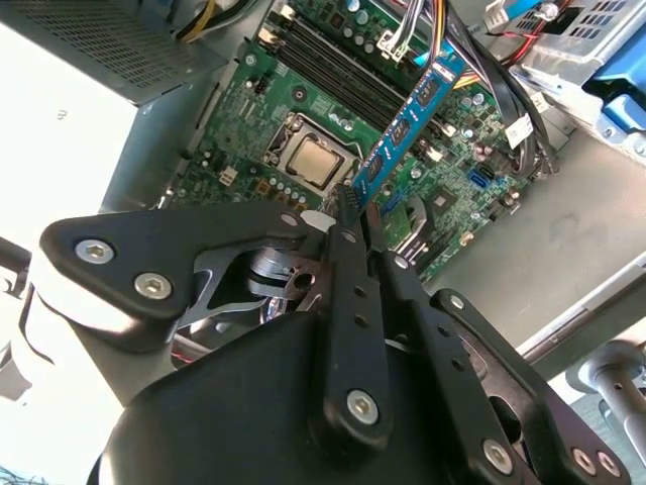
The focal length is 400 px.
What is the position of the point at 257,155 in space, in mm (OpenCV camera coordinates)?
(-54, -71, 336)

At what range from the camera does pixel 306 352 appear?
8.1 centimetres

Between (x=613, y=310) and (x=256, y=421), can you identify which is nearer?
(x=256, y=421)

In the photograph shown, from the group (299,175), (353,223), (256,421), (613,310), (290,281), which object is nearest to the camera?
(256,421)

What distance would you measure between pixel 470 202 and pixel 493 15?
0.486 feet

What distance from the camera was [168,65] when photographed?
0.236 meters

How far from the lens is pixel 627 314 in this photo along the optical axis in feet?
0.646

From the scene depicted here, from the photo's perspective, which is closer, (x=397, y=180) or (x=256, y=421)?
(x=256, y=421)

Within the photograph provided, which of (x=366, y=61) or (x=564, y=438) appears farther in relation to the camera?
(x=366, y=61)

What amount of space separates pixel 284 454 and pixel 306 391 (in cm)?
1.3

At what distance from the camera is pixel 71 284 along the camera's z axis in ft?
0.224

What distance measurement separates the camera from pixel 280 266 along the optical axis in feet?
0.378

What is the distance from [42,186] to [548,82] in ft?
0.888

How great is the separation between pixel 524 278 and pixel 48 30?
31.6 centimetres

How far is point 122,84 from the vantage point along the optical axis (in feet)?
0.609

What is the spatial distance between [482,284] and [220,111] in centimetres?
25.2

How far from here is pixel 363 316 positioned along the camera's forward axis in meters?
0.088

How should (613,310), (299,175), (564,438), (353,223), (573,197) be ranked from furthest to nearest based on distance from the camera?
(299,175)
(573,197)
(613,310)
(353,223)
(564,438)

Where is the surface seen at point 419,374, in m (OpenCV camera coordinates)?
(0.021, 0.029, 0.087)

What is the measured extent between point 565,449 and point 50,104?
0.743 feet

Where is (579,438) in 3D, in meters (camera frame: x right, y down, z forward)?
(0.057, 0.044, 0.087)

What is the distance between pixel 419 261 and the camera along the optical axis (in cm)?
36.6

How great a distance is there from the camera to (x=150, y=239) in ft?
0.277
